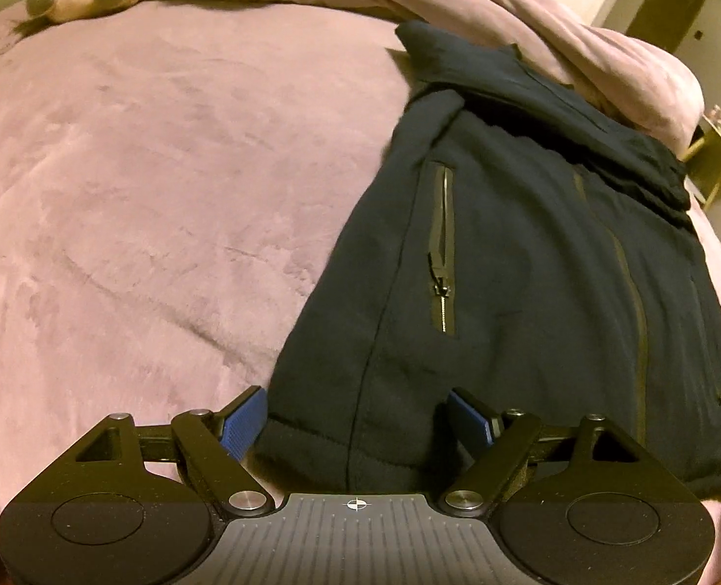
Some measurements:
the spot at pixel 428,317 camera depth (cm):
18.3
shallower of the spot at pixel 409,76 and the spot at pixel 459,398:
spot at pixel 459,398
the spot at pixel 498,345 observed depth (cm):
18.1
